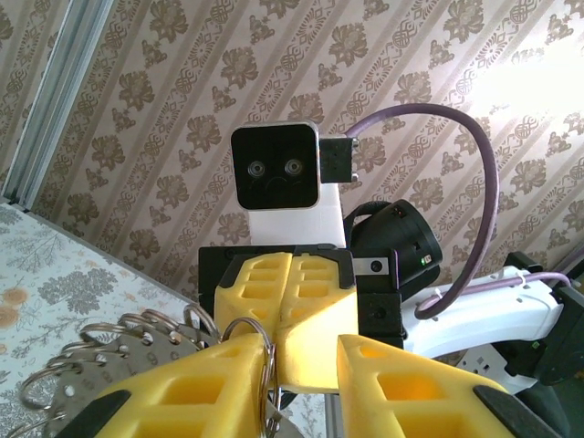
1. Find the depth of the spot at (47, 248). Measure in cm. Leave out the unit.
61.1
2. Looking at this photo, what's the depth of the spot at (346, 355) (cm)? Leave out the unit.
7.9
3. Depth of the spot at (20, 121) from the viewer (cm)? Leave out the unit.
62.2
